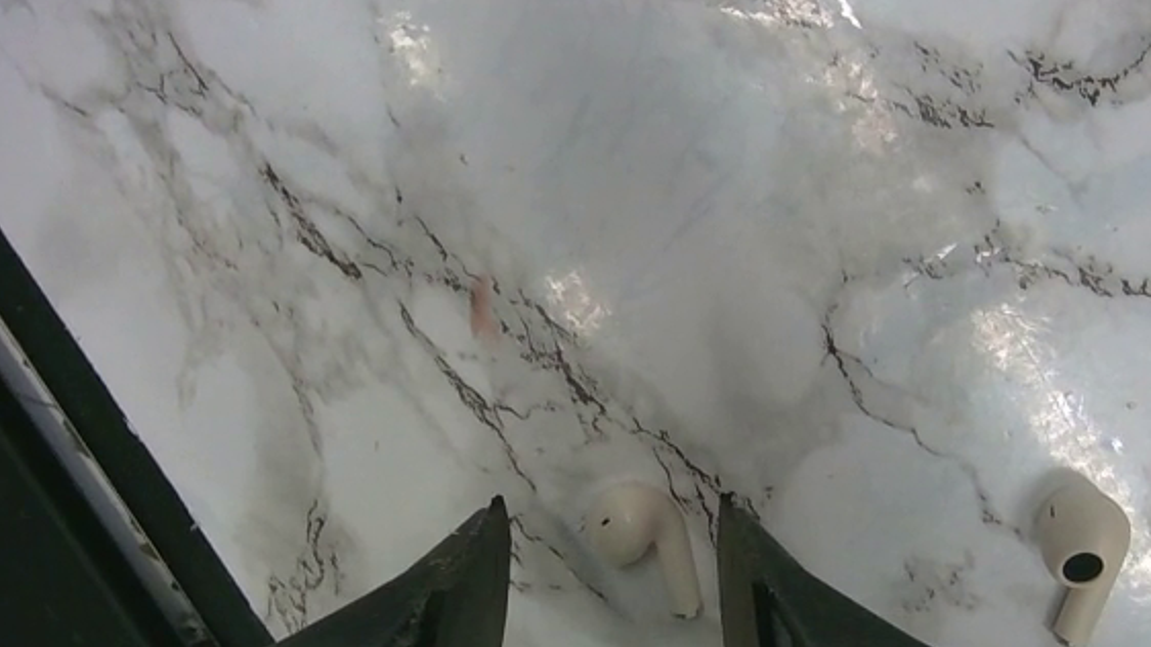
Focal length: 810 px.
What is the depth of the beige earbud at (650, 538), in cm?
16.7
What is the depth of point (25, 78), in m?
0.175
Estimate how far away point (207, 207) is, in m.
0.172
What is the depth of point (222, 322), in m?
0.177
